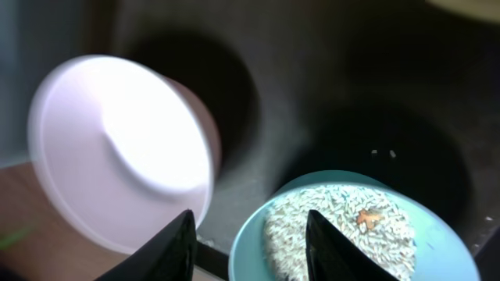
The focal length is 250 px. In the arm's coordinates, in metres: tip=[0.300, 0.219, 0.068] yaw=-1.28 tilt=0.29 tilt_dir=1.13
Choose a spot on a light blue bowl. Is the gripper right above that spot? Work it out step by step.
Light blue bowl: at (445, 261)
Going straight down, the gripper lands at: (274, 164)
Error right in the image ≈ 0.094 m
Error up in the image ≈ -0.035 m
Image right, in the arm's axes = (cos(yaw), sin(yaw)) = (cos(-1.28), sin(-1.28)) = (0.287, -0.958)
Image up, in the arm's axes = (-sin(yaw), cos(yaw)) = (0.958, 0.287)
Move = error right · image right + error up · image up = 0.094 · (0.287, -0.958) + (-0.035) · (0.958, 0.287) = (-0.007, -0.100) m
Target = tip + move = (0.300, 0.219) + (-0.007, -0.100) = (0.293, 0.119) m
Length of the move = √((-0.007)² + (-0.100)²) = 0.100 m
Lined up (within 0.02 m)? 0.100 ≥ 0.02, so no
